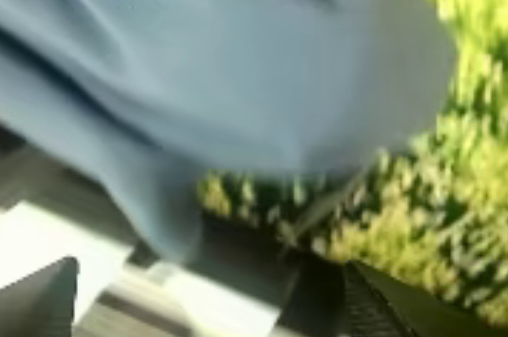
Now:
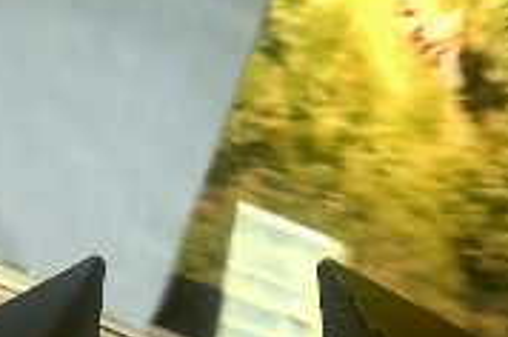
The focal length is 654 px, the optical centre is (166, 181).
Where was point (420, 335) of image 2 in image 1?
on the gripper
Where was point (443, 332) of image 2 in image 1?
on the gripper
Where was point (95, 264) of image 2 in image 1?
on the gripper
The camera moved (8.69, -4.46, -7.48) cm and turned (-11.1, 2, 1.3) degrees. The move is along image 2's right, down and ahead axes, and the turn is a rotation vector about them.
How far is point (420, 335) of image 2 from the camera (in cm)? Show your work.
In image 1: it moves with the camera, so can't triangulate
Estimated depth ≈ 11.9 cm
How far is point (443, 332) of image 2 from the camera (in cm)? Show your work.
In image 1: it moves with the camera, so can't triangulate
Estimated depth ≈ 12.0 cm
